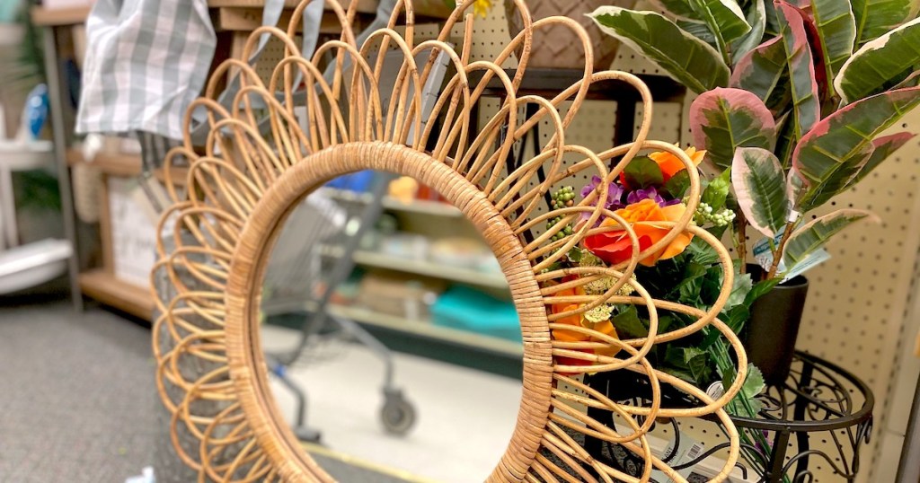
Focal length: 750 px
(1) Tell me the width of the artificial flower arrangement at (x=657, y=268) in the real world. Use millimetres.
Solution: 226
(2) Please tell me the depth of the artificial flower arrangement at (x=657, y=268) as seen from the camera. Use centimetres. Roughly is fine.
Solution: 90
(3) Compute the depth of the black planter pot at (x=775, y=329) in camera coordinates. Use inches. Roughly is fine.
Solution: 37
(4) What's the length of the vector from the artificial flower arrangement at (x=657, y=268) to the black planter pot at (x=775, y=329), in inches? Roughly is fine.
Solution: 7
